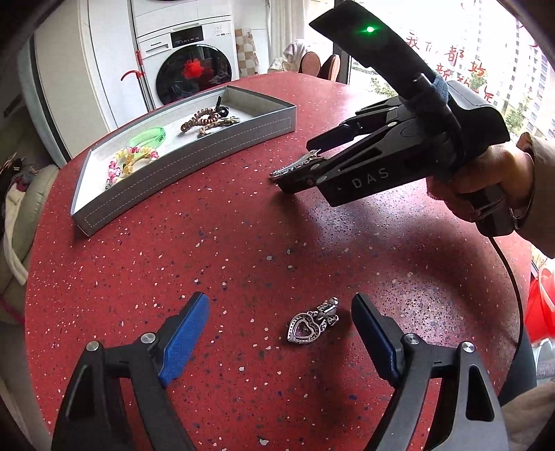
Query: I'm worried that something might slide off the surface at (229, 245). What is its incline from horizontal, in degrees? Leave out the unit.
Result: 0
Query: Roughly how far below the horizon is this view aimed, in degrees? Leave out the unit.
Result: 51
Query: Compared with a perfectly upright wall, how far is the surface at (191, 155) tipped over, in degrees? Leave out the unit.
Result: 4
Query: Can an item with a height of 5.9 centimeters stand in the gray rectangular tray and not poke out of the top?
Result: no
